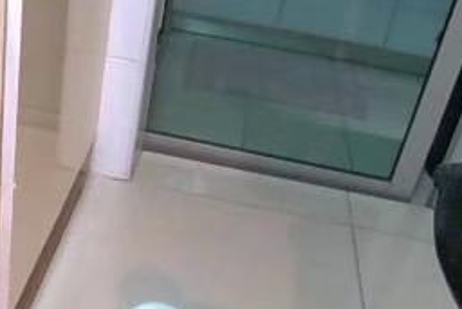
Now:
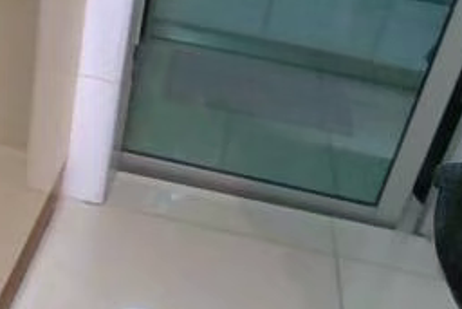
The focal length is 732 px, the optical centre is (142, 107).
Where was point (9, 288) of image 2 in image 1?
[46, 254]
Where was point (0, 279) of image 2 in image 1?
[40, 242]
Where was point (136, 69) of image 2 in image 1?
[159, 54]
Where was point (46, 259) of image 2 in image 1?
[78, 229]
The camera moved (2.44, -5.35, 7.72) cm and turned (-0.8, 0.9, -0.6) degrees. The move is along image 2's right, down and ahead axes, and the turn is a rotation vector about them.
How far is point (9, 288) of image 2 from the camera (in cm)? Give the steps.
Match in image 1: (46, 254)
Lens distortion: small
With the camera's turn undone = (46, 254) rotated by (0.8, -0.9, 0.6) degrees = (33, 243)
Shift in y = 243 - 288 = -45 px
Pixels from centre = 243 - 107 = 136 px
Depth = (focal length × move down - pixels from centre × move ahead) / shift = (732 × (-5.35) - 136 × 7.72) / (-45) = (-3916.2 - 1049.92) / (-45) = -4966.12 / (-45) = 110.4 cm
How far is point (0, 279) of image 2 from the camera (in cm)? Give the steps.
Match in image 1: (40, 242)
Lens distortion: small
With the camera's turn undone = (40, 242) rotated by (0.8, -0.9, 0.6) degrees = (27, 231)
Shift in y = 231 - 279 = -48 px
Pixels from centre = 231 - 107 = 124 px
Depth = (focal length × move down - pixels from centre × move ahead) / shift = (732 × (-5.35) - 124 × 7.72) / (-48) = (-3916.2 - 957.28) / (-48) = -4873.48 / (-48) = 101.5 cm
